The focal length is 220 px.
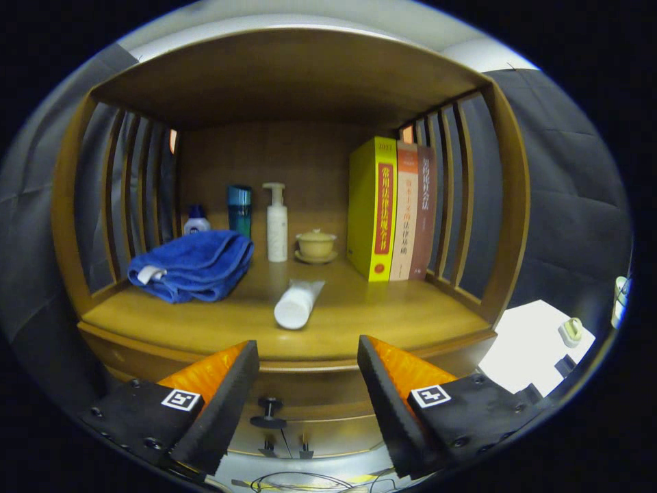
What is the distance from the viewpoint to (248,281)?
34.1 cm

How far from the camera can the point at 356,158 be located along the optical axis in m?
0.42

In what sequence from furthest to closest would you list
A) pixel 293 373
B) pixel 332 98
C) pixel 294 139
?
pixel 294 139 → pixel 332 98 → pixel 293 373

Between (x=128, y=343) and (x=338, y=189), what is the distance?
1.602 ft

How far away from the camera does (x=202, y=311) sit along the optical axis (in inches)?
9.21

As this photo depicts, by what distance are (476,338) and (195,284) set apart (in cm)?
34.9

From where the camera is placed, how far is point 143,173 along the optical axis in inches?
10.91

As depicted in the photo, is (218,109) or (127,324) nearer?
(127,324)

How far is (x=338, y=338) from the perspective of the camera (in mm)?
208

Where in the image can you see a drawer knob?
(269,413)

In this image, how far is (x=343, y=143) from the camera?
0.46 metres

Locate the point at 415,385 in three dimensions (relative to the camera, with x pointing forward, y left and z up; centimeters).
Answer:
(7.8, -4.2, -7.2)

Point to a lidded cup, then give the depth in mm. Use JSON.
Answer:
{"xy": [315, 244], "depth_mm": 435}

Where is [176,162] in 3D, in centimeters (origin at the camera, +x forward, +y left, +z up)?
(39.1, 34.0, 22.7)

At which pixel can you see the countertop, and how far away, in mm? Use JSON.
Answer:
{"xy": [384, 318], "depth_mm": 250}

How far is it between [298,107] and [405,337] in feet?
1.48

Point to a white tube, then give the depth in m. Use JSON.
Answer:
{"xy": [298, 304], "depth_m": 0.213}

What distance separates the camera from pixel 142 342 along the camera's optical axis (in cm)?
14.9

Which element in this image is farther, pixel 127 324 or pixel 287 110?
pixel 287 110

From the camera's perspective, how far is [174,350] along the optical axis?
15.1cm

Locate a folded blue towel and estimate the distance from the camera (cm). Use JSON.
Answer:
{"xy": [194, 264], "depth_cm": 26.2}

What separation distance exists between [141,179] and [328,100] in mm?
364
